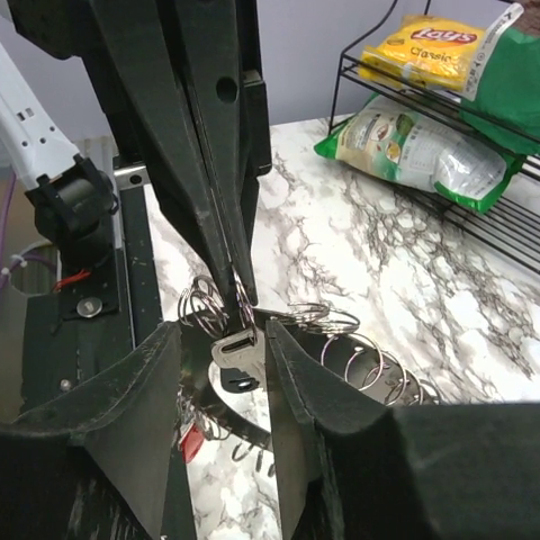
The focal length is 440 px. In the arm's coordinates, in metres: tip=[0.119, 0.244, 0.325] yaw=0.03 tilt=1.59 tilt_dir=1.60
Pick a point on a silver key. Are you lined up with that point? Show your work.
Silver key: at (240, 351)
Going straight down, the gripper lands at: (234, 530)
Gap right in the image ≈ 0.006 m
Gap up in the image ≈ 0.009 m
Image right, in the arm's axes = (cos(yaw), sin(yaw)) = (cos(0.03), sin(0.03)) = (1.000, 0.030)
Image up, in the arm's axes = (-sin(yaw), cos(yaw)) = (-0.030, 1.000)
Move = gap right · image right + gap up · image up = 0.006 · (1.000, 0.030) + 0.009 · (-0.030, 1.000) = (0.006, 0.009) m
New position = tip + move = (0.119, 0.244) + (0.006, 0.009) = (0.125, 0.253) m
Distance to move = √(0.006² + 0.009²) = 0.011 m
Lined up (within 0.02 m)? 0.011 < 0.02, so yes
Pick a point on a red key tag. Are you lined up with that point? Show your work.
Red key tag: at (192, 441)
Going straight down, the gripper lands at: (234, 530)
Gap right in the image ≈ -0.042 m
Gap up in the image ≈ 0.079 m
Image right, in the arm's axes = (cos(yaw), sin(yaw)) = (cos(0.03), sin(0.03)) = (1.000, 0.030)
Image up, in the arm's axes = (-sin(yaw), cos(yaw)) = (-0.030, 1.000)
Move = gap right · image right + gap up · image up = -0.042 · (1.000, 0.030) + 0.079 · (-0.030, 1.000) = (-0.044, 0.078) m
New position = tip + move = (0.119, 0.244) + (-0.044, 0.078) = (0.075, 0.322) m
Distance to move = √((-0.044)² + 0.078²) = 0.090 m
Lined up (within 0.02 m)? 0.090 ≥ 0.02, so no
